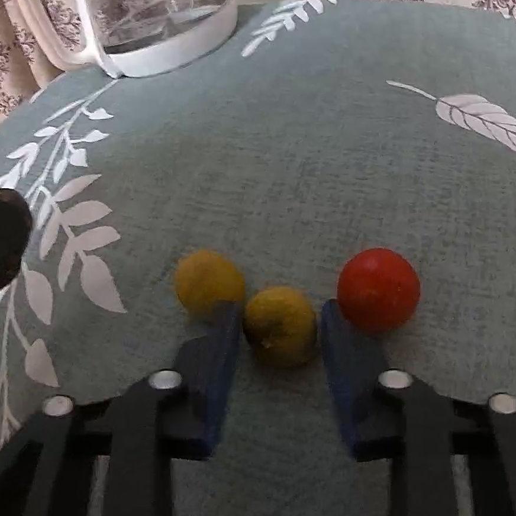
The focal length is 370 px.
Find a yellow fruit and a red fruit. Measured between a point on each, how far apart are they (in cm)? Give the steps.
Yellow fruit: pixel (281, 325), depth ≈ 11.4 cm
Red fruit: pixel (379, 289), depth ≈ 11.3 cm
Difference in the image plane ≈ 3.3 cm
Depth difference = 11.4 − 11.3 = 0.1 cm
Total distance = √(difference in the image plane² + depth difference²) = √(3.3² + 0.1²) = 3.3 cm
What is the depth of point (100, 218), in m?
0.187
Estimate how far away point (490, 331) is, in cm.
11.3
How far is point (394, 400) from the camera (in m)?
0.071
